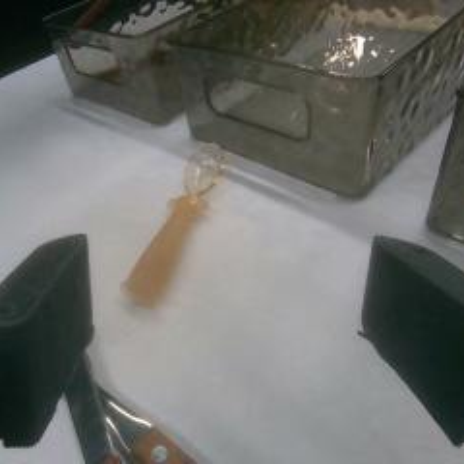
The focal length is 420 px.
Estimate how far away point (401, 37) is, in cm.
40.1
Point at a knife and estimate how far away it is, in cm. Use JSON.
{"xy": [103, 445], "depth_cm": 16.3}
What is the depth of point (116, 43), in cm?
32.8
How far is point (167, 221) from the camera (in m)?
0.25
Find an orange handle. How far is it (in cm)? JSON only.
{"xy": [151, 275], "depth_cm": 22.3}
